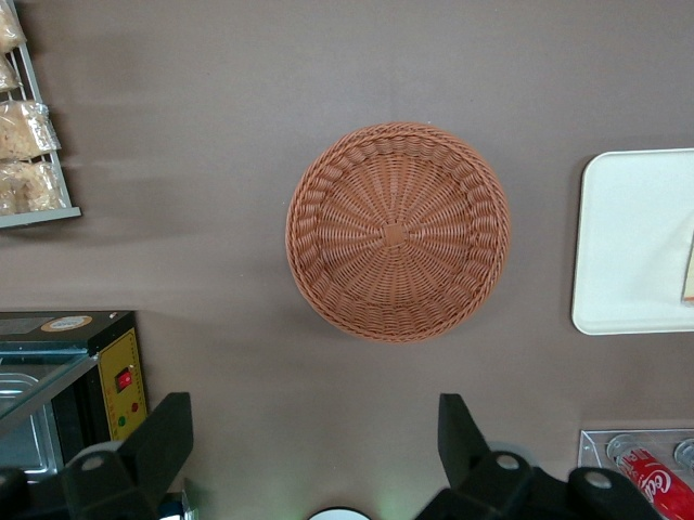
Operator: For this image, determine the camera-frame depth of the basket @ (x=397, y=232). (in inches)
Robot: about 23.3 in
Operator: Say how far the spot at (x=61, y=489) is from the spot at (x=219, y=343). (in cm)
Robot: about 57.1 cm
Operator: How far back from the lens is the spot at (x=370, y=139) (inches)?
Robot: about 20.6 in
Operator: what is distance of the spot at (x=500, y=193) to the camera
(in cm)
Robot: about 53.2 cm
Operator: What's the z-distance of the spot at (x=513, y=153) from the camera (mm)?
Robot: about 576 mm
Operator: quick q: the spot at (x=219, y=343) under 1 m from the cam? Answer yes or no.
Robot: yes
